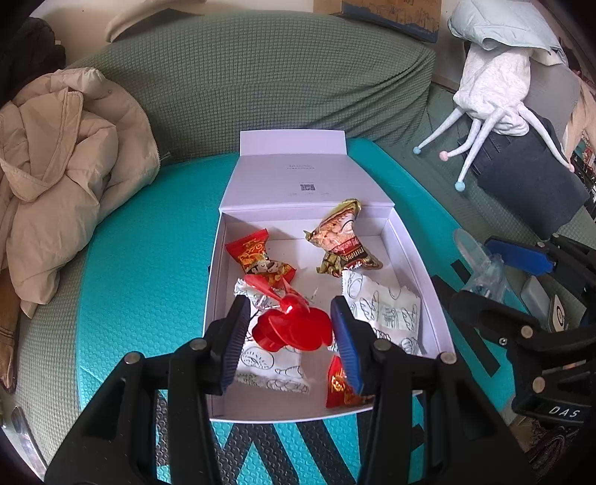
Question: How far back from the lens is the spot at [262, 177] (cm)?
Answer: 33.5 centimetres.

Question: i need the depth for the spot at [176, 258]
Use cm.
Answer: Approximately 28.1 centimetres.

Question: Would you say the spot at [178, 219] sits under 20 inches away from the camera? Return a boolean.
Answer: true

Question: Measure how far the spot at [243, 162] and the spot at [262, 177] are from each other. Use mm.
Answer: About 87 millimetres apart.

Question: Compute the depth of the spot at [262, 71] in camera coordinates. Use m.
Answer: It's roughly 0.360 metres from the lens.

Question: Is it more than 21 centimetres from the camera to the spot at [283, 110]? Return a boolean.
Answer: true

